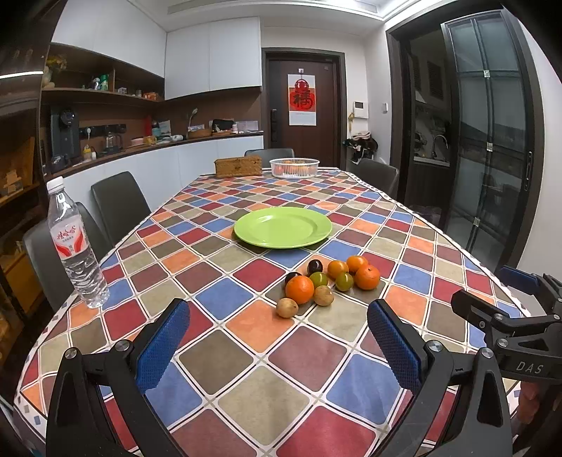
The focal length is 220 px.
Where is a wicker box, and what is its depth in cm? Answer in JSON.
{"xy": [235, 167], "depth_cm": 111.2}
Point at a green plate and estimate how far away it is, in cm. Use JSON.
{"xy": [283, 227], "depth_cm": 51.5}
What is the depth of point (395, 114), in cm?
162.5
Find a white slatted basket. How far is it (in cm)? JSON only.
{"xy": [287, 168], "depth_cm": 102.4}
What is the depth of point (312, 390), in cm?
17.8
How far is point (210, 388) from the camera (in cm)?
17.9
